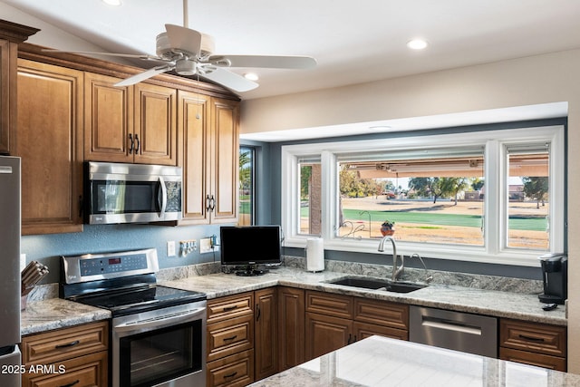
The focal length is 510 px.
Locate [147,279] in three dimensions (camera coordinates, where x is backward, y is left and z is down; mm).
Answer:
(-3760, 1061, 640)

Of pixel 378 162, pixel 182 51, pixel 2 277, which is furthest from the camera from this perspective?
pixel 378 162

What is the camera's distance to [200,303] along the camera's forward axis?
340 cm

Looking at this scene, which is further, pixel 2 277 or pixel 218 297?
pixel 218 297

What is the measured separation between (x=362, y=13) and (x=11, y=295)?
2246 millimetres

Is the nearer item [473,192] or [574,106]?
[574,106]

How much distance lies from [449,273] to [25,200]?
9.52ft

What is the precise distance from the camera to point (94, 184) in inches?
124

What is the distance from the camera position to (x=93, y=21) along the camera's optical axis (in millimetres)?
3111

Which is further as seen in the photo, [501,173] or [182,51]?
[501,173]

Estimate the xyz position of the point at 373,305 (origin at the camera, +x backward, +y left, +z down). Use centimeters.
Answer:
(-348, -58, 77)

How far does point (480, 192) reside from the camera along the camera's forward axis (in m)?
3.83

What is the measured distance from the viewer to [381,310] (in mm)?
3443

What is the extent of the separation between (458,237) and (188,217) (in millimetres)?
2082

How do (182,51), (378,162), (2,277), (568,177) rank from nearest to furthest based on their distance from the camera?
(182,51) → (2,277) → (568,177) → (378,162)

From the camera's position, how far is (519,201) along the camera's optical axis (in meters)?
3.63

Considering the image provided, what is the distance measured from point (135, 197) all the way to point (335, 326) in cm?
169

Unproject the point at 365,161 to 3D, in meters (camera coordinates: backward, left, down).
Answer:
(-4.42, -0.66, -0.28)

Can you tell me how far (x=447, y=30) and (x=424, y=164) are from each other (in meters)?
1.52

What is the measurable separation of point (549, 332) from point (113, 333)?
2474 mm

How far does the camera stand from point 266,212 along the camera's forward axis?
4.94 meters

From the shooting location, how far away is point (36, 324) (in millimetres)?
2596

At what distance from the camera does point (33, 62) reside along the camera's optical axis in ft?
9.57
